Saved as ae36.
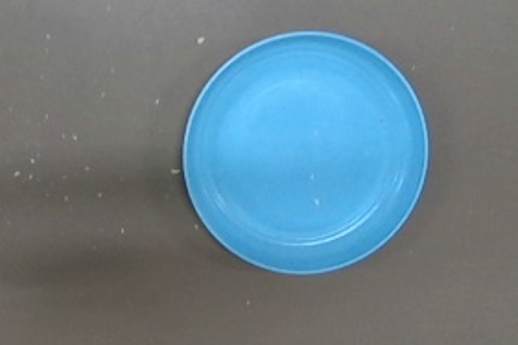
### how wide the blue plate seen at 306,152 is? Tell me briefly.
That'd be about 0.202 m.

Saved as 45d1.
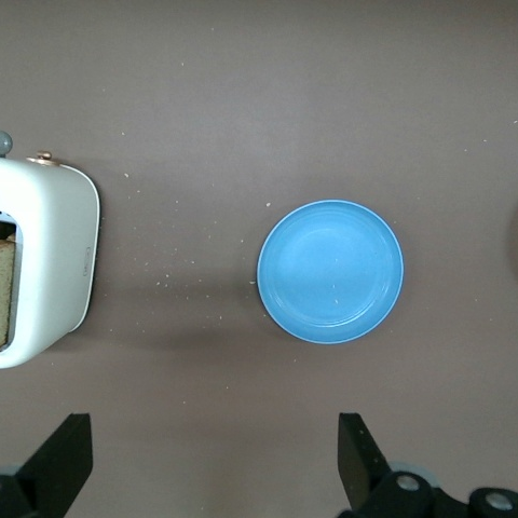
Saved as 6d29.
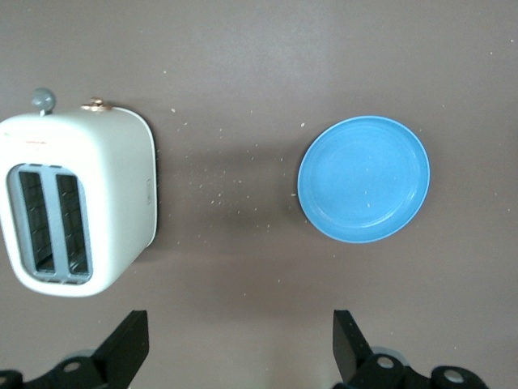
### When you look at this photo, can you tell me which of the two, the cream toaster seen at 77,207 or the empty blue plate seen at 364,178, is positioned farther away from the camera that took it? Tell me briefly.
My answer is the empty blue plate.

